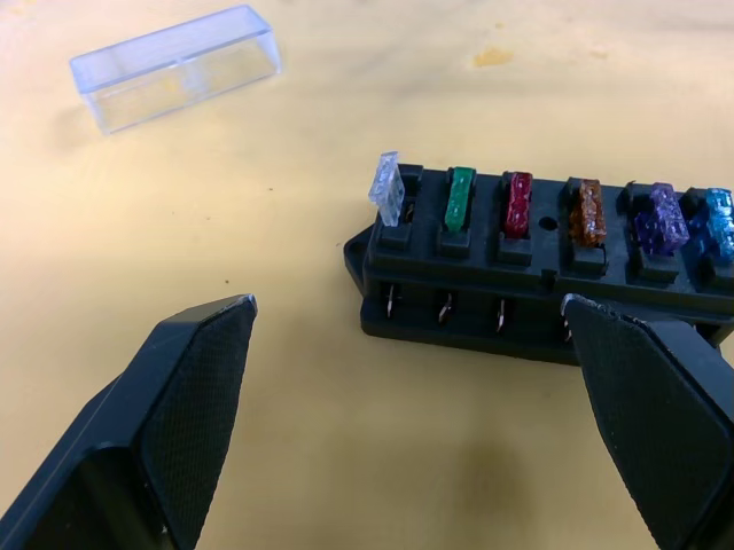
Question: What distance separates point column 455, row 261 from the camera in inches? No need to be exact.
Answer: Around 5 inches

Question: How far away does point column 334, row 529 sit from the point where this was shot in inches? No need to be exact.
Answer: Around 4 inches

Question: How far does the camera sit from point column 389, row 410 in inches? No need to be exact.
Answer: Around 5 inches

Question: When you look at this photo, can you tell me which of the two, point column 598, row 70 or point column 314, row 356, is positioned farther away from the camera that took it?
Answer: Point column 598, row 70

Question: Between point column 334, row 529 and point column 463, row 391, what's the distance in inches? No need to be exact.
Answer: Around 2 inches

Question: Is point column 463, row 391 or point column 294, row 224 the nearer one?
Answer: Point column 463, row 391

